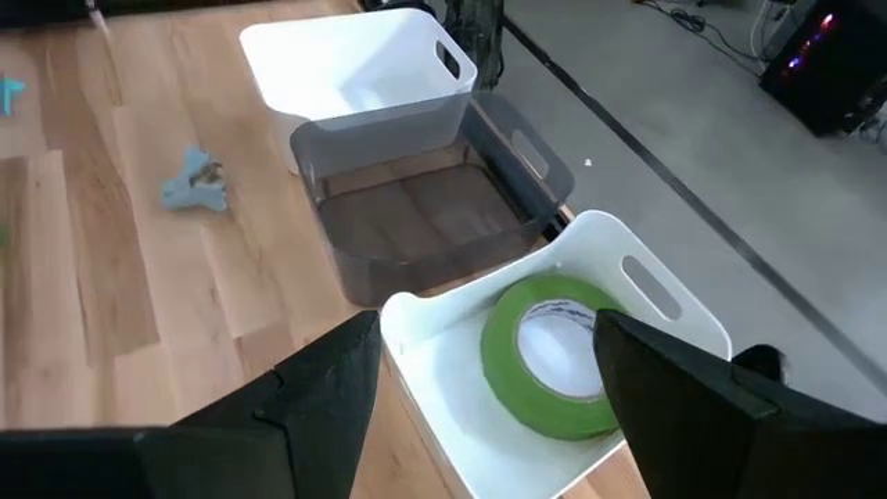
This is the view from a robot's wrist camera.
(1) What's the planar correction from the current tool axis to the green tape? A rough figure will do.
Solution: Getting the TCP in line with the green tape takes 3 inches to the right and 6 inches down.
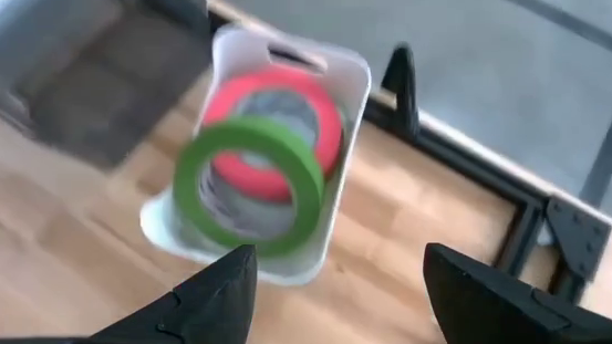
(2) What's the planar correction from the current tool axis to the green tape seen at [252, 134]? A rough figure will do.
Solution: Getting the TCP in line with the green tape takes 2 inches to the left and 0 inches up.
